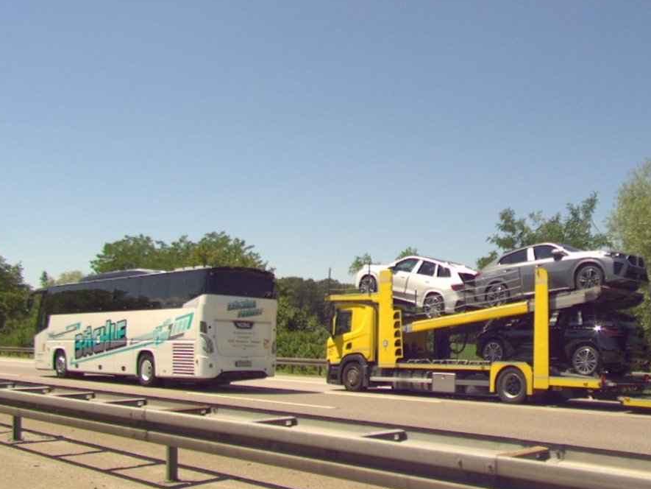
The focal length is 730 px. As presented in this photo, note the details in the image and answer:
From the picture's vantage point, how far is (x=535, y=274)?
17856 mm

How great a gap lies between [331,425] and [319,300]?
7.87m

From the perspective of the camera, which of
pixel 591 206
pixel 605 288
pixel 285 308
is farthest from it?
pixel 591 206

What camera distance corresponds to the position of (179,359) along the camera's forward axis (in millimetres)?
21136

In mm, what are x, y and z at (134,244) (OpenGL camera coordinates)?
(-15845, -187, -64792)

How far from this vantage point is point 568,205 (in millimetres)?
28610

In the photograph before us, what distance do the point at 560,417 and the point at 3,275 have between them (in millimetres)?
71452

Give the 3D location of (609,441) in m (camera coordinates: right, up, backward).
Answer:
(4.19, -2.81, -10.24)

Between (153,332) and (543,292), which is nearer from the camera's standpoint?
(543,292)

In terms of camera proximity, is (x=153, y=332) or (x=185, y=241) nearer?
(x=153, y=332)

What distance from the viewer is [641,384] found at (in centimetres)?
1510

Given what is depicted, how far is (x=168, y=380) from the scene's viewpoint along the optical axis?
21535mm

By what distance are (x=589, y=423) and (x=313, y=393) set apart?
10.1m

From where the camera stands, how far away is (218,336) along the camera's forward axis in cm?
1969

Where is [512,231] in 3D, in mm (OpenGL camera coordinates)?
(7708, 523, -29786)

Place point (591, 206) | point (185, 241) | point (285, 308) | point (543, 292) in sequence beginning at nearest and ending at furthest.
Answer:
point (543, 292) → point (285, 308) → point (591, 206) → point (185, 241)

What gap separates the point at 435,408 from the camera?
1646 cm

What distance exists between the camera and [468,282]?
1942cm

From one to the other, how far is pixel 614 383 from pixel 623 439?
17.6 feet

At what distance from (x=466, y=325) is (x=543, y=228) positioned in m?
10.2

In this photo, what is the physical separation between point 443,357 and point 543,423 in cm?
627

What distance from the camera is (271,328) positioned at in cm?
1877

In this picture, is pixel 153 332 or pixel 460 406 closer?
pixel 460 406
